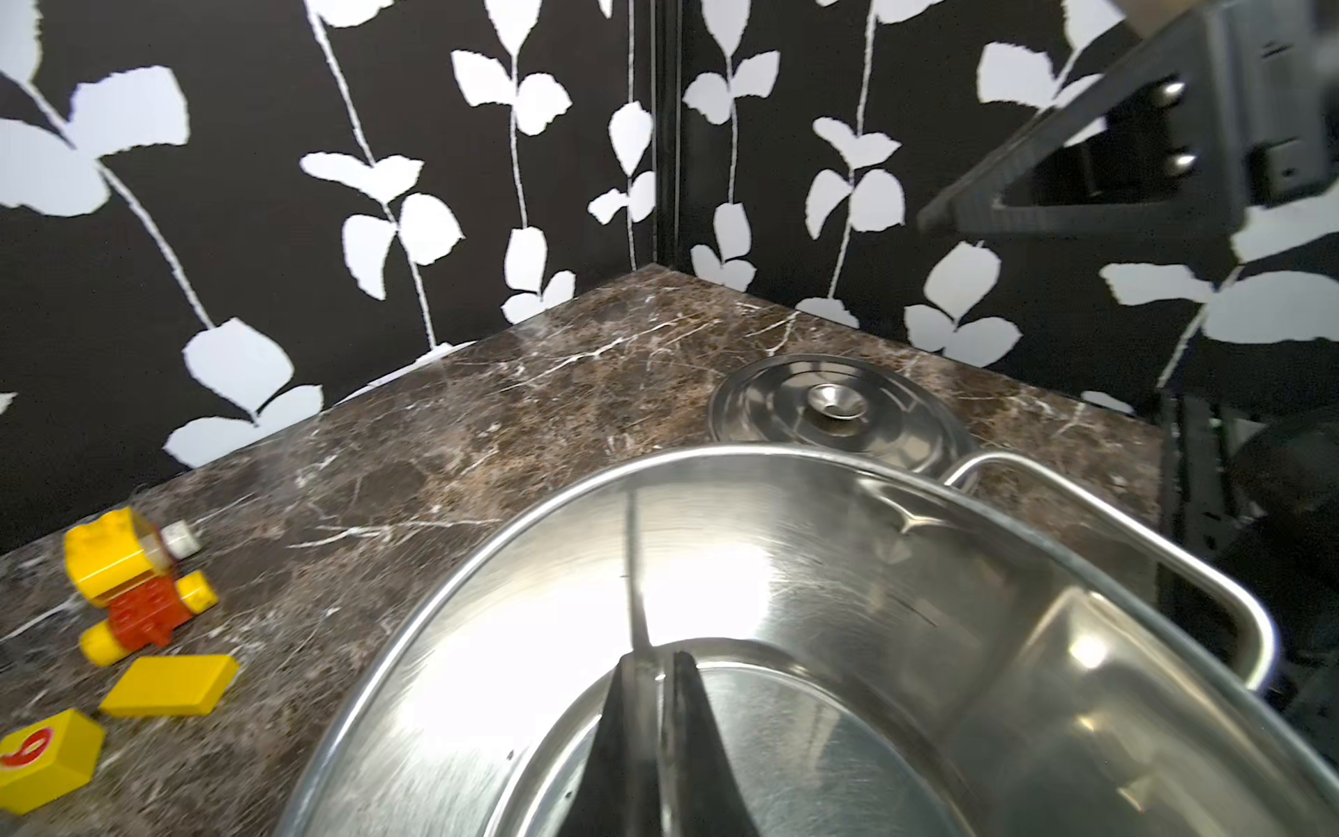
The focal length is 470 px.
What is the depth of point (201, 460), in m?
0.47
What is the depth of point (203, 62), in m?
0.39
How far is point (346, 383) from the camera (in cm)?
55.1
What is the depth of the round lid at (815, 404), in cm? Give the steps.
Physical size ≈ 26.0 cm
Edges: (717, 388), (967, 430)
Size in pixels = √((967 − 717)² + (430 − 388)²) = 254 px
Depth = focal length × physical size ÷ size in pixels = 470 × 26.0 ÷ 254 = 48.1 cm
